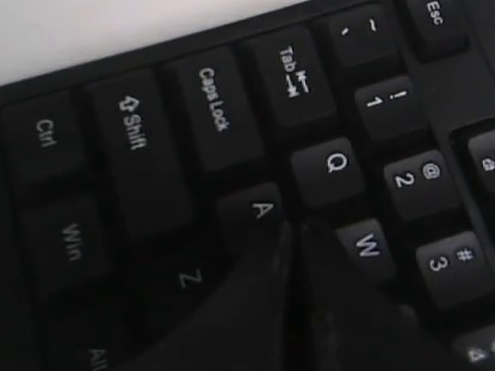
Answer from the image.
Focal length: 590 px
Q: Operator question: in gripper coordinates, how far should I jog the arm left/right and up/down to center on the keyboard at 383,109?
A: Right 2.1 centimetres, up 3.1 centimetres.
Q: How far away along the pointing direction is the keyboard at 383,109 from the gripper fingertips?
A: 2.5 centimetres.
